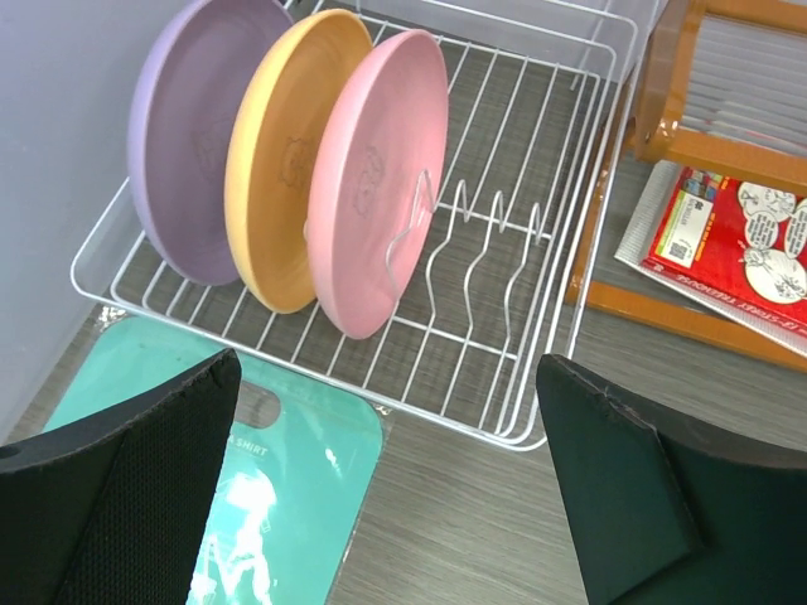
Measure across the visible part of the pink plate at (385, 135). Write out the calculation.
Physical size ≈ 17.1 cm
Opposite edges: (339, 326), (413, 30)
Apparent size = √((413 - 339)² + (326 - 30)²) = 305 px
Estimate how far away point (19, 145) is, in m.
0.34
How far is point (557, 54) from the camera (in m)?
0.48
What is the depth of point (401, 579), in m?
0.34
